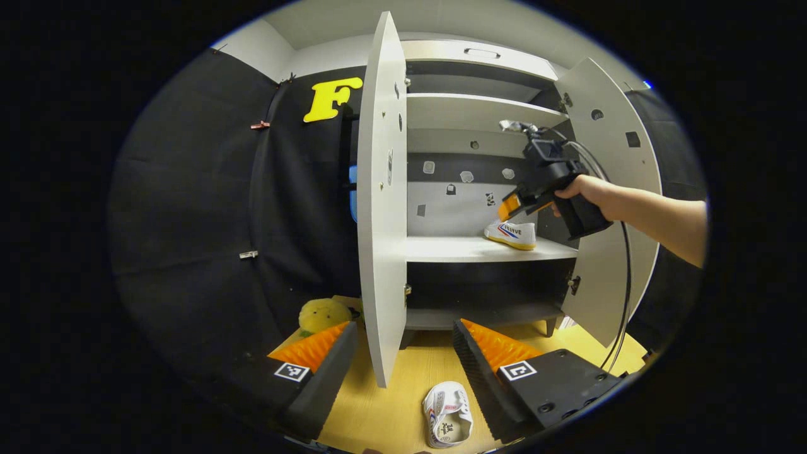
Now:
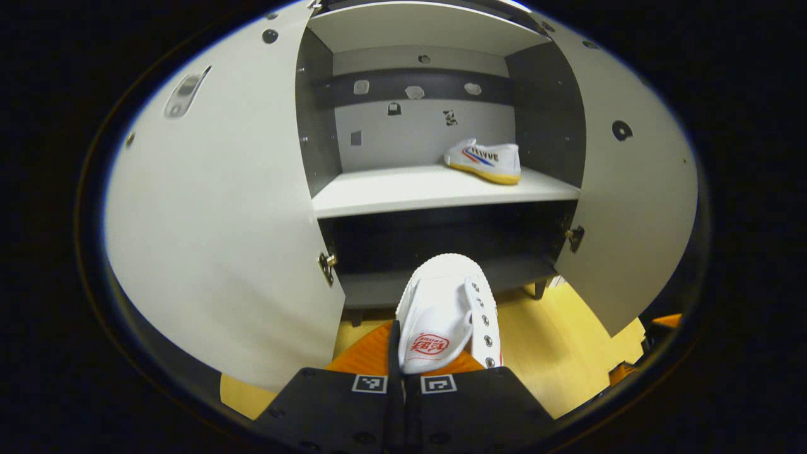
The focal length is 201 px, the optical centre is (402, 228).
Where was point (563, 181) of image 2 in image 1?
[566, 246]
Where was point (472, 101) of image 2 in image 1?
[507, 185]
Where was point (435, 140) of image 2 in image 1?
[479, 217]
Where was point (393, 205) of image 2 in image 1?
[456, 259]
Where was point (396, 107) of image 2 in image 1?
[452, 188]
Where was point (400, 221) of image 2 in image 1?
[445, 276]
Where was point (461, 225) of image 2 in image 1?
[491, 282]
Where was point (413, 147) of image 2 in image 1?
[462, 221]
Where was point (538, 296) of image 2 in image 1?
[549, 335]
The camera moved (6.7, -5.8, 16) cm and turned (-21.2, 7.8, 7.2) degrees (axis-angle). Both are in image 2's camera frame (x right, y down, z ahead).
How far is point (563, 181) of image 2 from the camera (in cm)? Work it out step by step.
Match in image 1: (566, 246)
Lens distortion: too large to triangulate
Depth: about 31.4 cm
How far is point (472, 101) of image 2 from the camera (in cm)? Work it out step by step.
Match in image 1: (507, 185)
Lens distortion: too large to triangulate
Depth: about 41.5 cm
